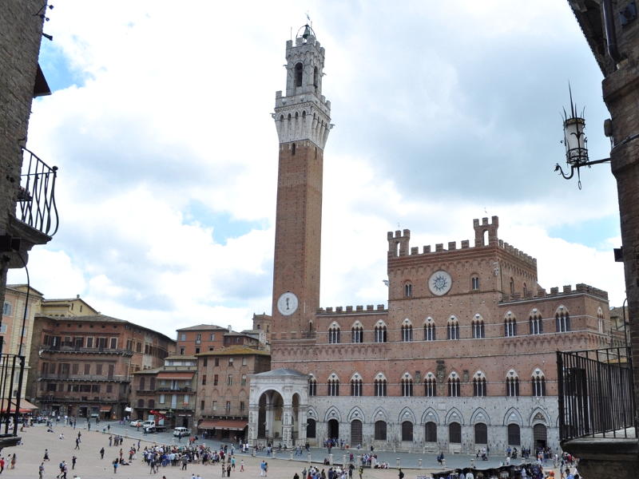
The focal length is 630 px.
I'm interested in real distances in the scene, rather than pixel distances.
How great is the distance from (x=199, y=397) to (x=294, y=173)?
2346cm

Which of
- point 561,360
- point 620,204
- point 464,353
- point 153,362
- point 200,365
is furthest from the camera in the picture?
point 153,362

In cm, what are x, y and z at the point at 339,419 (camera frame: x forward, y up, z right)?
(5234, -1499, 163)

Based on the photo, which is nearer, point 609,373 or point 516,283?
point 609,373

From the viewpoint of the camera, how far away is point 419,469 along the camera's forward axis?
3919cm

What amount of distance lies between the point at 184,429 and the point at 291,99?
33.5 meters

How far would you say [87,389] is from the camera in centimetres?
6638

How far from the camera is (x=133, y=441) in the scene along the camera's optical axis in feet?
168

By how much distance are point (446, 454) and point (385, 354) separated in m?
9.27

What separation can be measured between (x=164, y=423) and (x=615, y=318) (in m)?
43.0

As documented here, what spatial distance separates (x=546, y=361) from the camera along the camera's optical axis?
4431 centimetres

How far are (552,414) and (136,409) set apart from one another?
138ft

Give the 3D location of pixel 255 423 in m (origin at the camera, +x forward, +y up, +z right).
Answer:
(53.59, -15.69, -5.41)

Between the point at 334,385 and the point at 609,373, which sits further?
the point at 334,385

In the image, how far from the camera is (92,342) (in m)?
68.2

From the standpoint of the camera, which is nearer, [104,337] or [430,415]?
[430,415]

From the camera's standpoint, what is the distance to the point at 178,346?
75938 millimetres

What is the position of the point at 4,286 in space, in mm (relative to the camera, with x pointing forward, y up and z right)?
(8242, -612, -4129)

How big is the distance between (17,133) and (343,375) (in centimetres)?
4712

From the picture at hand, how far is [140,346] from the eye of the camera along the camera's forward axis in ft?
239

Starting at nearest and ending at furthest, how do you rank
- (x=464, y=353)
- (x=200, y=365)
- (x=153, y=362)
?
(x=464, y=353)
(x=200, y=365)
(x=153, y=362)

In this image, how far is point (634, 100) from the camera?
8.14 meters

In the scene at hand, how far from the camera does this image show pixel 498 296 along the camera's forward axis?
48375 mm
